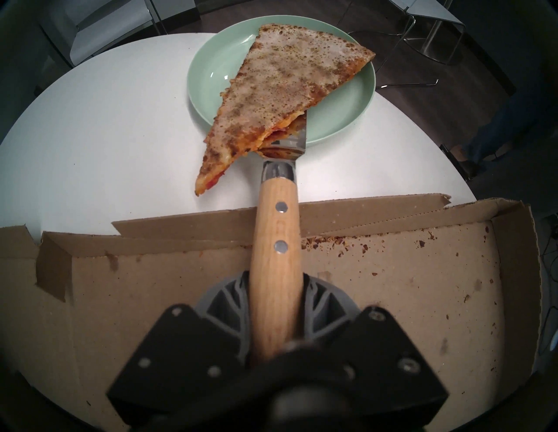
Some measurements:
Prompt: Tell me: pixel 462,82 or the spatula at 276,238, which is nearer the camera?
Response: The spatula at 276,238.

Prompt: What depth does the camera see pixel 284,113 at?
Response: Around 0.152 m.

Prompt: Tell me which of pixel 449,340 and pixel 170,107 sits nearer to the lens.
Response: Should be pixel 449,340.

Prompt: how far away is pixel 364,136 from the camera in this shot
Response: Looks like 0.196 m.

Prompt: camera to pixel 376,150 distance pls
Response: Around 0.192 m.

